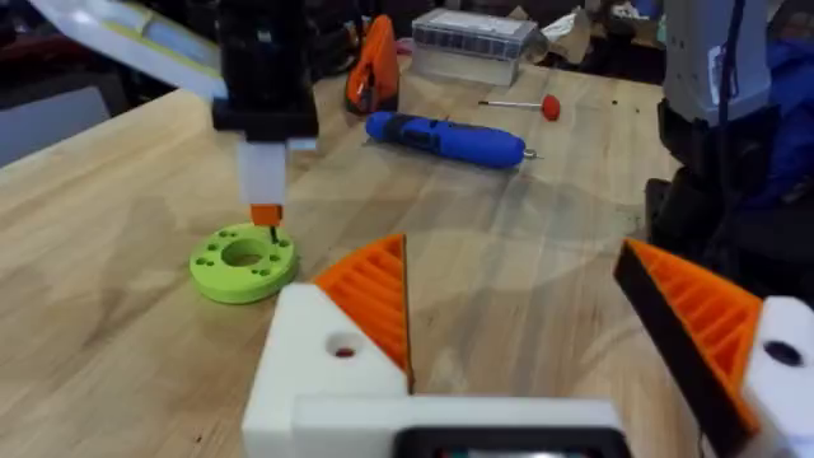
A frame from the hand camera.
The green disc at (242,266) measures 8.4cm across.
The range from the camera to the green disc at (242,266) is 41.5cm.
